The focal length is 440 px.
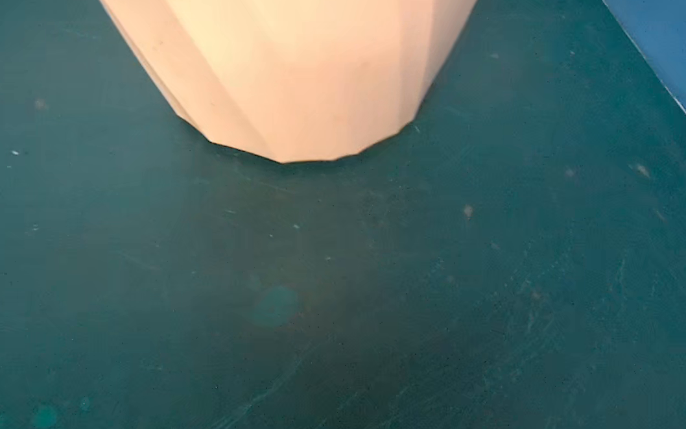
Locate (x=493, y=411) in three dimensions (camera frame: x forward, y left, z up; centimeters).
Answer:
(16.2, -5.9, -7.1)

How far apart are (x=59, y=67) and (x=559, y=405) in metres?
0.297

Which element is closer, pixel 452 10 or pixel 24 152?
pixel 452 10

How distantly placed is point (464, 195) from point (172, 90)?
0.143 m

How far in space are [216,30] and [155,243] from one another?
9.2 centimetres

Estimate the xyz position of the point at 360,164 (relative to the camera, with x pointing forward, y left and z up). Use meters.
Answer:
(0.225, -0.010, 0.023)

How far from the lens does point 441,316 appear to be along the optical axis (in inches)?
7.18

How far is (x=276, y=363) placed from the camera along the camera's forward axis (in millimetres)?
169

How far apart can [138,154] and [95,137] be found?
0.082 ft

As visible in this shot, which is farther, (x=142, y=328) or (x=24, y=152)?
(x=24, y=152)

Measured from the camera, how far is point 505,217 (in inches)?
8.30

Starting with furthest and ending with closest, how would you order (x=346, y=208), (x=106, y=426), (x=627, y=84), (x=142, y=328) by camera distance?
(x=627, y=84) → (x=346, y=208) → (x=142, y=328) → (x=106, y=426)

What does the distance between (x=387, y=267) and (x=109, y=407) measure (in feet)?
0.394

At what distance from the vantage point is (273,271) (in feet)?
0.625

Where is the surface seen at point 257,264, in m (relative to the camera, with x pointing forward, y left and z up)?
(0.192, 0.037, -0.021)

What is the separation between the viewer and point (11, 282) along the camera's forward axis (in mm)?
183

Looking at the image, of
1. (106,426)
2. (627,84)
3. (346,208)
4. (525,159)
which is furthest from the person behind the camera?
(627,84)

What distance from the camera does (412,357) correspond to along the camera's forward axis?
0.565 ft

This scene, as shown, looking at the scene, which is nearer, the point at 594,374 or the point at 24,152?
the point at 594,374

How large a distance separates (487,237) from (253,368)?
0.119 metres

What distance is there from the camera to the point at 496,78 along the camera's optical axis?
266 millimetres

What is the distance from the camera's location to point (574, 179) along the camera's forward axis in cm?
22.6

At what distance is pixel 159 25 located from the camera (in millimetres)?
158
